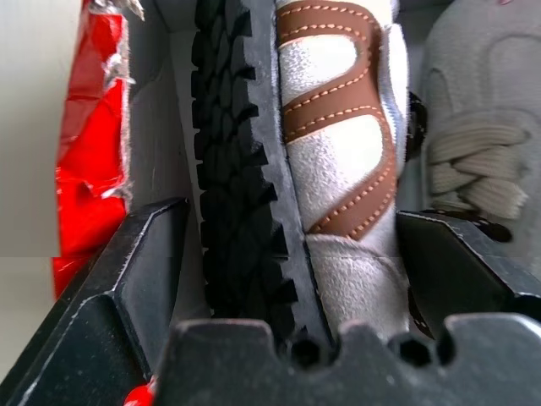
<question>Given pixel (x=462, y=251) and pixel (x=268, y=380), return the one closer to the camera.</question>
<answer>pixel (x=268, y=380)</answer>
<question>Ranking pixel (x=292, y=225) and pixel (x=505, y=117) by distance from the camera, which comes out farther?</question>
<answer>pixel (x=505, y=117)</answer>
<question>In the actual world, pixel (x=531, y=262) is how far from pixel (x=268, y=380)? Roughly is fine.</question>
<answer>9cm</answer>
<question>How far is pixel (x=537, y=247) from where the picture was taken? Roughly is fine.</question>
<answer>9cm</answer>
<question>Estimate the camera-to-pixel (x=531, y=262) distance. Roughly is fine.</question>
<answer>9cm</answer>
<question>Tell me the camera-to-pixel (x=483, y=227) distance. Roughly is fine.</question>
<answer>10cm</answer>
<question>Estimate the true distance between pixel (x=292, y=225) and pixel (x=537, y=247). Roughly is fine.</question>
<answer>7cm</answer>
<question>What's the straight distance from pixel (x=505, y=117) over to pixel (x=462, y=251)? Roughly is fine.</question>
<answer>6cm</answer>
